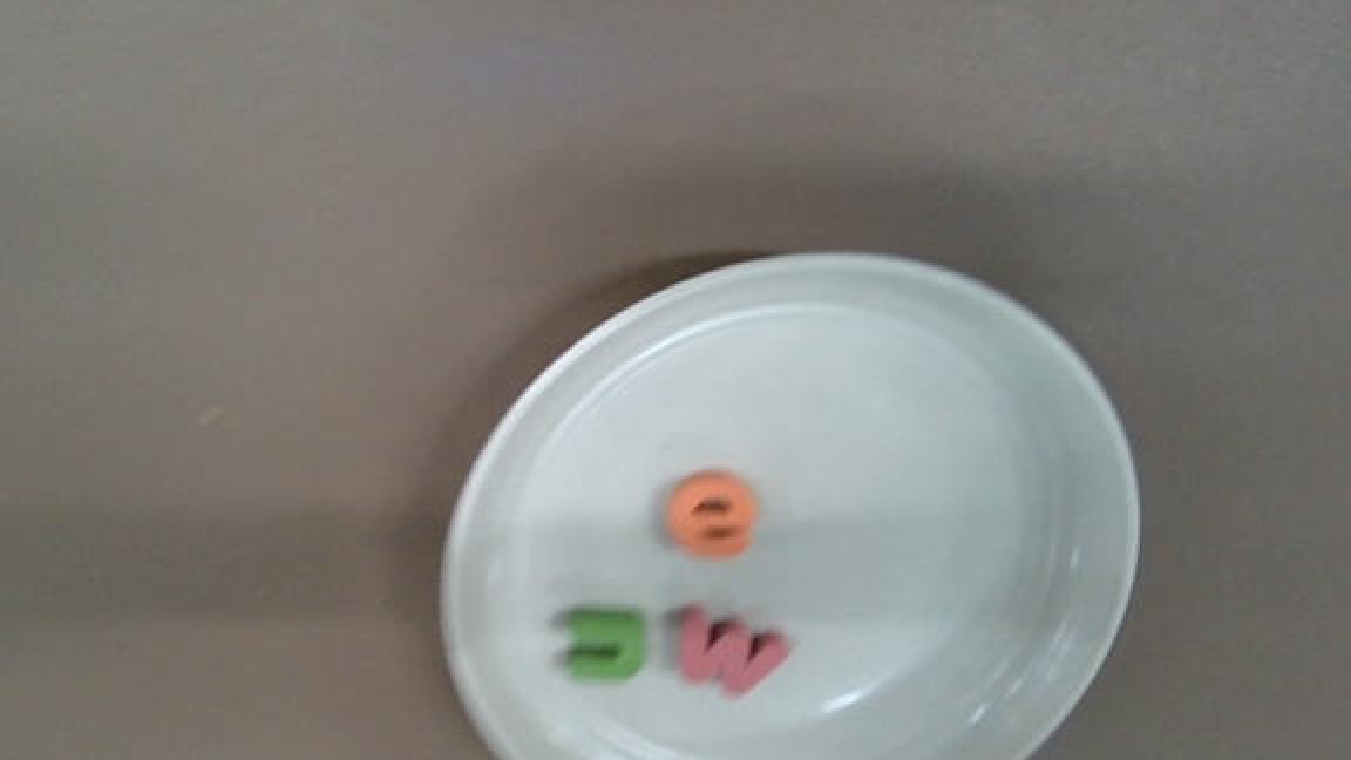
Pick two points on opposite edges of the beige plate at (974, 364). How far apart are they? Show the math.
Physical size ≈ 19.8 cm
Edge pixels: (444, 633), (1136, 484)
Size in the image = √((1136 − 444)² + (633 − 484)²) = 708 px
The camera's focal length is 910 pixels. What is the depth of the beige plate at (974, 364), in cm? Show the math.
Distance from the camera = focal length × physical size / size in the image = 910 × 19.8 / 708 = 25.4 cm
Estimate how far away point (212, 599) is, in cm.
28.0
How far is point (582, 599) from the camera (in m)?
0.28
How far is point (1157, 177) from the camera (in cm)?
24.0
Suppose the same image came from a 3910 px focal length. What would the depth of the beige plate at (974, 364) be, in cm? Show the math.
Distance from the camera = focal length × physical size / size in the image = 3910 × 19.8 / 708 = 109.3 cm
